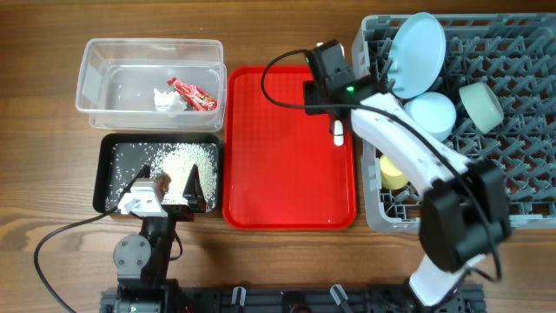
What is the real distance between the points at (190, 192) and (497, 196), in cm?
46.8
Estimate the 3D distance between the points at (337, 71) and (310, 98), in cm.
13.7
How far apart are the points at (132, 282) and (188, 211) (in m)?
0.166
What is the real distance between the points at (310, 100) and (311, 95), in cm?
1.0
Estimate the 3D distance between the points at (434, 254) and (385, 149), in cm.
15.2
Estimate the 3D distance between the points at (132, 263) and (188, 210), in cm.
15.8
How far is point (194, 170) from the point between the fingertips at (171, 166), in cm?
5.5
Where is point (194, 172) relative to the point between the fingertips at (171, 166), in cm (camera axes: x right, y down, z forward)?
4.9, 1.0, -2.8
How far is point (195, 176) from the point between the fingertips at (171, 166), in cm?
5.9
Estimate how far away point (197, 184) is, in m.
0.741
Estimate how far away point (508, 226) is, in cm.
47.7
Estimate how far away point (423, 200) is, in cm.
45.9
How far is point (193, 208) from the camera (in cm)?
72.4
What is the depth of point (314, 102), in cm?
78.0
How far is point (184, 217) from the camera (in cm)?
71.0
